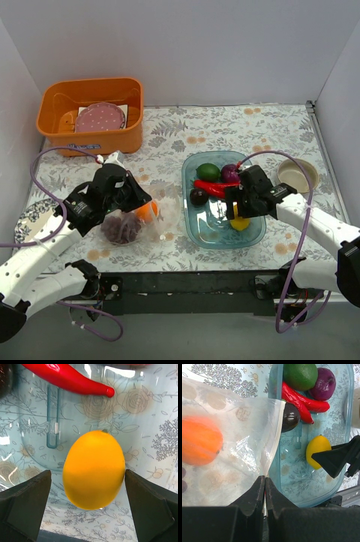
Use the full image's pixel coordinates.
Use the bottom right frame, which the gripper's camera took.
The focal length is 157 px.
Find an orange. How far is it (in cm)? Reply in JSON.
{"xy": [195, 440], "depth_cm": 21.0}
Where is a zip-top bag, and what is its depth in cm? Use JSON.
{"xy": [249, 432], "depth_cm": 31.6}
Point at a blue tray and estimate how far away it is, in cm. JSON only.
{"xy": [317, 496], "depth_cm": 52.5}
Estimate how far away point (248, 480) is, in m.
0.352
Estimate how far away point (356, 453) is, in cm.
31.0
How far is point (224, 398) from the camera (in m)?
0.288
